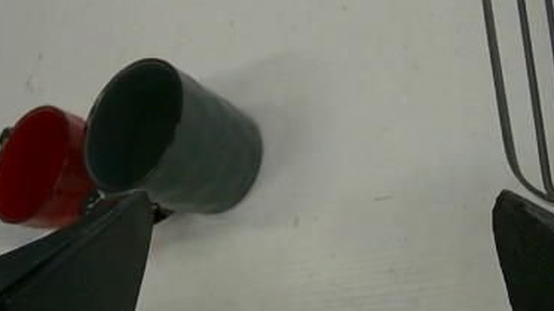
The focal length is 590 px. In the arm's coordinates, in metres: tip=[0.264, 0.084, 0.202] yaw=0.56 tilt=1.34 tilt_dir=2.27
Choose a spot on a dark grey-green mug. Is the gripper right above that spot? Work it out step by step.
Dark grey-green mug: at (171, 155)
Spot straight below the gripper: (517, 292)
Offset right in the picture ≈ -0.167 m
Offset up in the picture ≈ 0.081 m
Picture right, in the arm's axes = (cos(yaw), sin(yaw)) = (cos(0.56), sin(0.56)) = (0.847, 0.531)
Picture up, in the arm's axes = (-sin(yaw), cos(yaw)) = (-0.531, 0.847)
Move = offset right * picture right + offset up * picture up = -0.167 * (0.847, 0.531) + 0.081 * (-0.531, 0.847) = (-0.184, -0.020) m
Target = tip + move = (0.264, 0.084) + (-0.184, -0.020) = (0.080, 0.064) m
Length of the move = sqrt((-0.184)^2 + (-0.020)^2) = 0.185 m
Lined up (within 0.02 m)? 0.185 >= 0.02, so no
